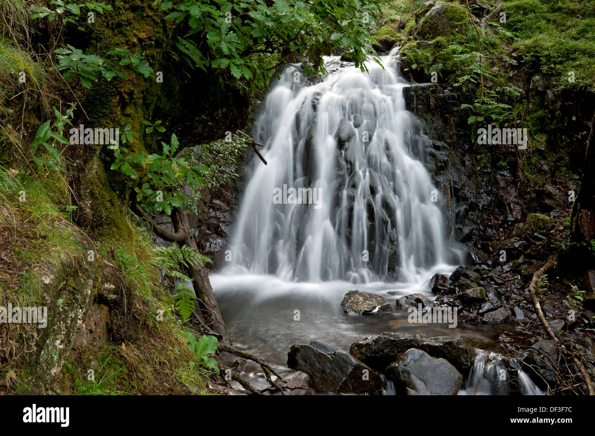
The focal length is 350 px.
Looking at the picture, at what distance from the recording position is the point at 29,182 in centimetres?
251

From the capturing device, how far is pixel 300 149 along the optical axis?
38.2 feet

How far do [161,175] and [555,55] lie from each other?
12.7m

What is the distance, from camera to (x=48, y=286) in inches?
83.0

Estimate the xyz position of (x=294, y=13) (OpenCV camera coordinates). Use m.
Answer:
(-0.02, -1.69, 2.93)

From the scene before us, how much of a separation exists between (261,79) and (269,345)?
425 cm

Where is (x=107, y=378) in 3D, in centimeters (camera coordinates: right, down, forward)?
(-130, 110, 243)

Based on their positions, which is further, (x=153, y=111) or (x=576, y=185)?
(x=576, y=185)

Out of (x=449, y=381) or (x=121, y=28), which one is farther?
(x=449, y=381)

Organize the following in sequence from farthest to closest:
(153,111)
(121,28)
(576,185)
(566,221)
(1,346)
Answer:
(576,185), (566,221), (153,111), (121,28), (1,346)

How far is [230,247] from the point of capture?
10.9m

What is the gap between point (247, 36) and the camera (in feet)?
11.6

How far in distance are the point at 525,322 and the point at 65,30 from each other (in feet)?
26.8

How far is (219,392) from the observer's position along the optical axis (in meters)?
3.24

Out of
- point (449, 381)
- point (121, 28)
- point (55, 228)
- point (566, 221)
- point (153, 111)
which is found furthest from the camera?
point (566, 221)

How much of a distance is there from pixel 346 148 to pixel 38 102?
933 cm

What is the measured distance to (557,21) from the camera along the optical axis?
13.1 metres

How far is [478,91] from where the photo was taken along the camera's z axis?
11.8 m

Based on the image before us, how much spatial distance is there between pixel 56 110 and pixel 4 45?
935 mm

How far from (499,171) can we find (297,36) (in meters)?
9.94

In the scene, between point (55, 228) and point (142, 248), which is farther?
point (142, 248)

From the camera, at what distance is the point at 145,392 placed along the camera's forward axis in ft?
8.48

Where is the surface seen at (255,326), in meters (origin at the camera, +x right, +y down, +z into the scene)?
(-0.83, 2.12, 6.93)
